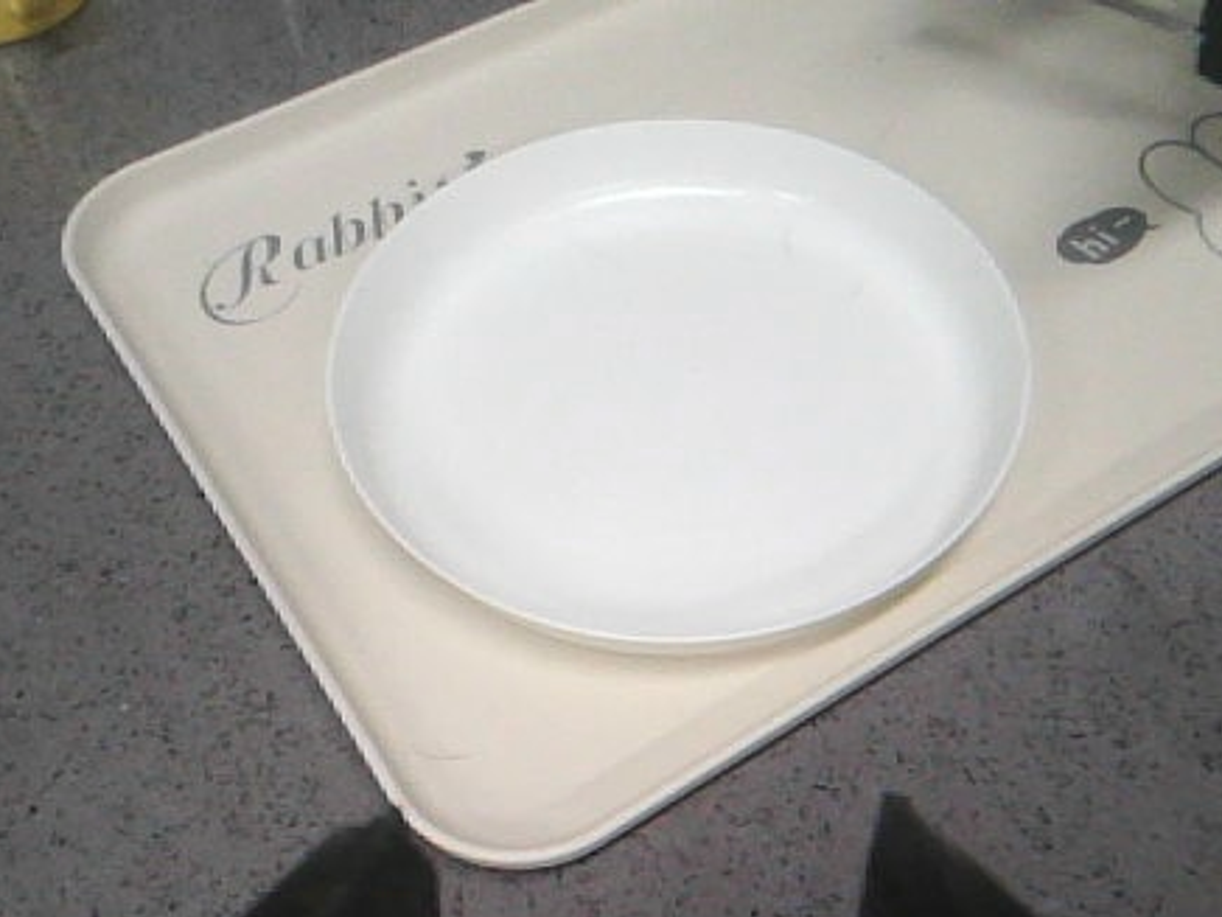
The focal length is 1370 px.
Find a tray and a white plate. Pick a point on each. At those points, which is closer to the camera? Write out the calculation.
Tray: at (1060, 124), depth ~ 42.8 cm
White plate: at (679, 385), depth ~ 37.5 cm
Comparison: 37.5 < 42.8
Closer: white plate
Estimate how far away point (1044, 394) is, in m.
0.369
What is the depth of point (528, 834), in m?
0.305
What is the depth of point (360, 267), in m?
0.406
